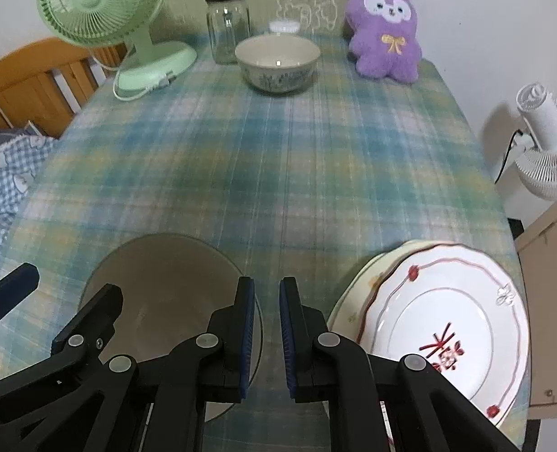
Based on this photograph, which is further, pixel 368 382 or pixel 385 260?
pixel 385 260

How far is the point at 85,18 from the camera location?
245 millimetres

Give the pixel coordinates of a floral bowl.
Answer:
(277, 64)

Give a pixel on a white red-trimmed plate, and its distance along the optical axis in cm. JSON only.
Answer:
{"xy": [444, 325], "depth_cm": 20.4}

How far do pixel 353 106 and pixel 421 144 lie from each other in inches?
4.59

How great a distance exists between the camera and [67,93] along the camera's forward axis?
0.61m

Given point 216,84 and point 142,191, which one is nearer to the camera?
point 142,191

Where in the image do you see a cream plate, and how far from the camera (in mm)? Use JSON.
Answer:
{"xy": [352, 299], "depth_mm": 206}

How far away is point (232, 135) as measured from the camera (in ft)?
1.15

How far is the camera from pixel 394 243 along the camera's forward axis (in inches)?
10.78

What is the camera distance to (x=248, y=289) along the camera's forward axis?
109 mm

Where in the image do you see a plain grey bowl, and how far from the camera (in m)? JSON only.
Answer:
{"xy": [176, 280], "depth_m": 0.175}

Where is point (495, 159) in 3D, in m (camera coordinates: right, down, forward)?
(0.749, -0.217, 0.727)

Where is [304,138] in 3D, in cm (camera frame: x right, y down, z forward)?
(3.4, -11.2, 34.6)

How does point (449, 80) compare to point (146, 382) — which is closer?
point (146, 382)

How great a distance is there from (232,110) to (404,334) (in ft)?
1.16

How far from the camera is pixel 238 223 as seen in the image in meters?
0.29

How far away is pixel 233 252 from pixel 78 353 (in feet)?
0.65

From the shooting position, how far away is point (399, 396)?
0.193ft

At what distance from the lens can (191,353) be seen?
0.236 ft

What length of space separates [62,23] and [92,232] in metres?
0.33
